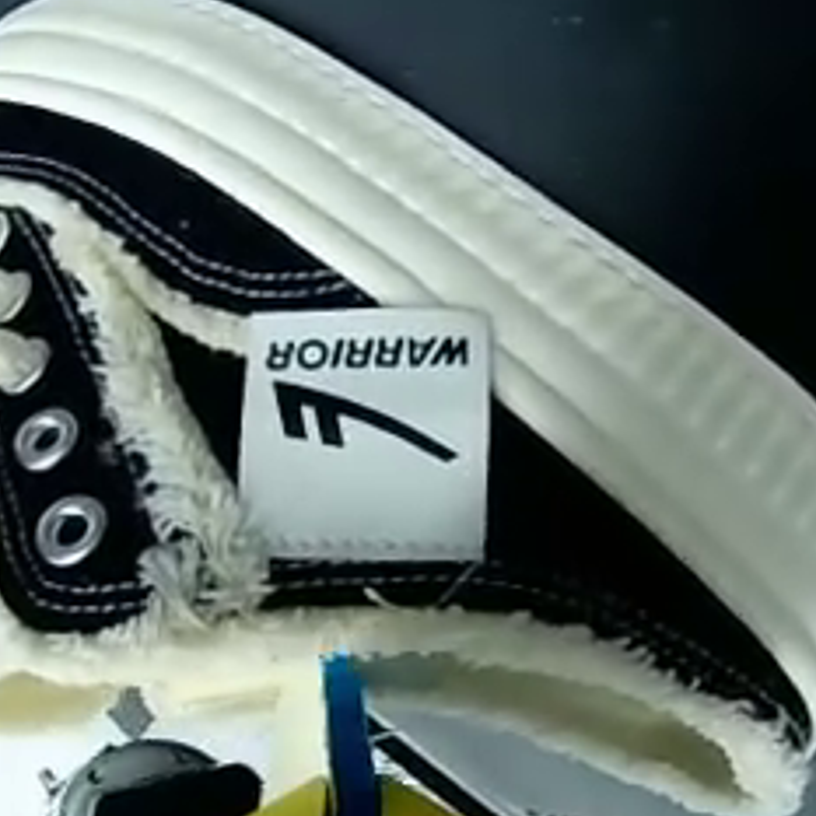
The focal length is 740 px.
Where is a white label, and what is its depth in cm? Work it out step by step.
Position in the image: (365, 450)
Opposite edges: (364, 309), (364, 558)
Apparent size = 558 - 309 = 249 px
Physical size ≈ 3.3 cm
Distance from the camera = focal length · physical size / apparent size = 740 · 3.3 / 249 = 9.8 cm
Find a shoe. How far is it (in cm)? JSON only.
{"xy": [138, 169], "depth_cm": 11.3}
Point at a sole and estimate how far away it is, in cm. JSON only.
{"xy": [614, 362], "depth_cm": 8.9}
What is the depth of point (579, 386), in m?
0.089
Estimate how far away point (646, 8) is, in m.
0.070
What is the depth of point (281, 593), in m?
0.089
